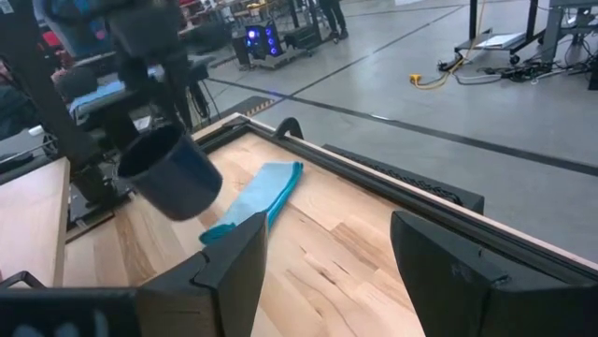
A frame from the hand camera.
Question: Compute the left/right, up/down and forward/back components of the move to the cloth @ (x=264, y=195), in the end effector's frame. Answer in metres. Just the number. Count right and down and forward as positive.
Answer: [-0.071, 0.165, 0.374]

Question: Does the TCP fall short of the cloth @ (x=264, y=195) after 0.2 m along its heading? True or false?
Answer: True.

